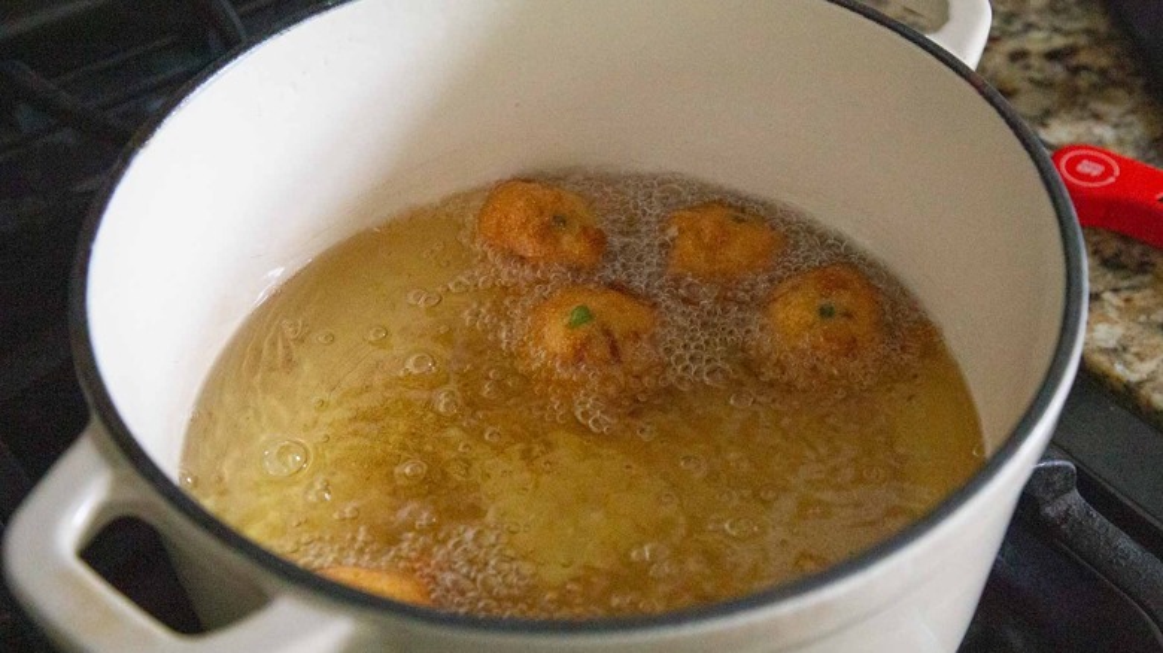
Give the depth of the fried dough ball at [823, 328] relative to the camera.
492 millimeters.

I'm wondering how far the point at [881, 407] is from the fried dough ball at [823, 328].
28 millimeters.

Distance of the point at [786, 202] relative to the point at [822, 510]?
130 millimeters.

